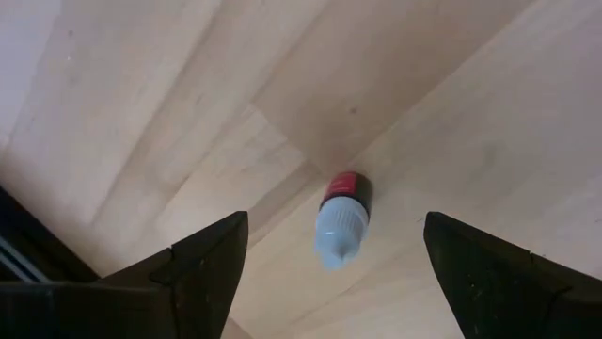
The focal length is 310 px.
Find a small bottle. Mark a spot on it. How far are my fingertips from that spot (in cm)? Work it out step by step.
Where the fingertips would meet: pixel (332, 225), depth ≈ 11.0 cm
Small bottle: pixel (343, 215), depth ≈ 10.3 cm
Ahead = object depth - fingertip depth = 10.3 - 11.0 = -0.7 cm
Right of the fingertips ≈ 0.3 cm
Down from the fingertips ≈ -0.5 cm
Distance = sqrt(ahead^2 + right^2 + down^2) = sqrt((-0.7)^2 + 0.3^2 + (-0.5)^2) = 0.9 cm
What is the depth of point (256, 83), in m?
0.125
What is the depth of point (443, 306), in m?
0.139
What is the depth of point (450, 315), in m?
0.140
